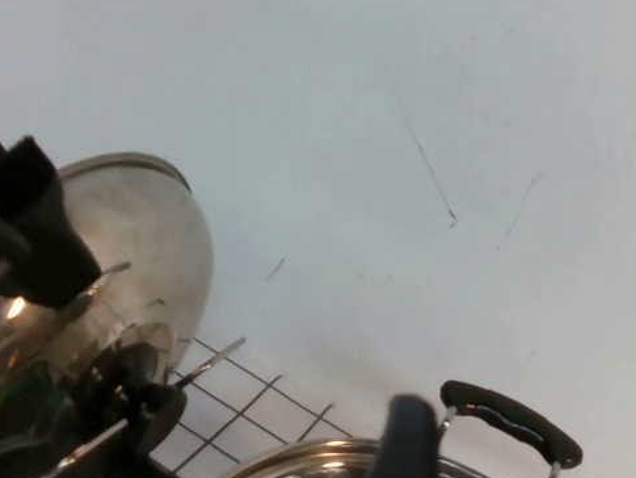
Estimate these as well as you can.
Input: Relative to the camera, is pixel column 24, row 464 farther off than pixel column 580, row 466?
Options: No | Yes
Output: No
Input: Relative to the camera, is pixel column 97, row 205 farther off than pixel column 295, row 301?
Options: No | Yes
Output: No
Input: Relative to the camera, is pixel column 28, row 436 farther off than pixel column 222, row 307?
Options: No | Yes
Output: No
